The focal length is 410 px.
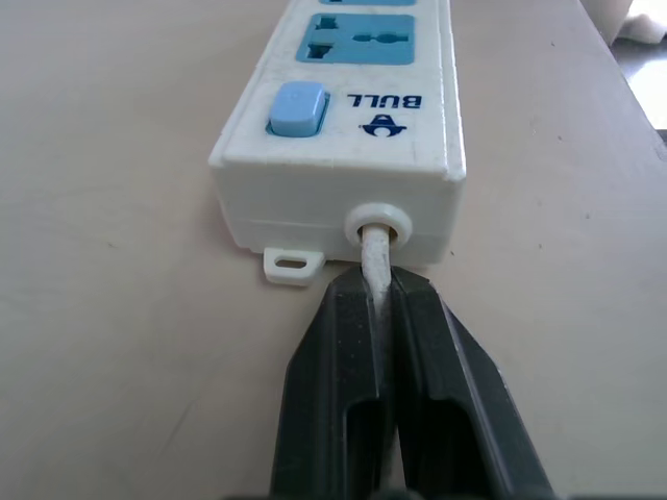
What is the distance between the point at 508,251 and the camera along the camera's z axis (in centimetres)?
11.5

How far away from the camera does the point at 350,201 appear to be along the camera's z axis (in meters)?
0.096

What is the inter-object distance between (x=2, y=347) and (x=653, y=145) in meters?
0.208

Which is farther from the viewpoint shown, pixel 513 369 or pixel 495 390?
pixel 513 369

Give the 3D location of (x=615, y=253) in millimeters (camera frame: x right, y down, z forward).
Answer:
(79, 0, 114)

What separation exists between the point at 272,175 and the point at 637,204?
11.2 centimetres

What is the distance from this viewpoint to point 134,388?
93 millimetres

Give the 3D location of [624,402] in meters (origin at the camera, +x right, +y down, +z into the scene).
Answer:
(0.064, 0.033, 0.089)

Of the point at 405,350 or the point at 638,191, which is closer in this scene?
the point at 405,350

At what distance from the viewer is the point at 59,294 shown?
0.358ft

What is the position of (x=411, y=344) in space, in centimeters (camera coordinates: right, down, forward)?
(1.3, 1.5, 6.8)

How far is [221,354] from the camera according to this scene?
99 mm

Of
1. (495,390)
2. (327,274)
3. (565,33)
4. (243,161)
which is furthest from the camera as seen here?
(565,33)

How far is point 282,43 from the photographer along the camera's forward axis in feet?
0.417

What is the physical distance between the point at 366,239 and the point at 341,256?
15 mm

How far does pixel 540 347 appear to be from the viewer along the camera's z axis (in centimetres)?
9.7

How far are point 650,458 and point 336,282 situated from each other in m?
0.073

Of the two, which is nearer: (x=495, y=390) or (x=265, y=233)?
(x=495, y=390)

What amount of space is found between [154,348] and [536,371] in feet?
0.296

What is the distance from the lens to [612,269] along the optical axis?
11.0 cm

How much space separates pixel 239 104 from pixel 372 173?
4.3 cm

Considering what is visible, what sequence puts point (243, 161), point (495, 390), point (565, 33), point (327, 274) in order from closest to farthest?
point (495, 390) < point (243, 161) < point (327, 274) < point (565, 33)

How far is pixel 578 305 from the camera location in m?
0.104
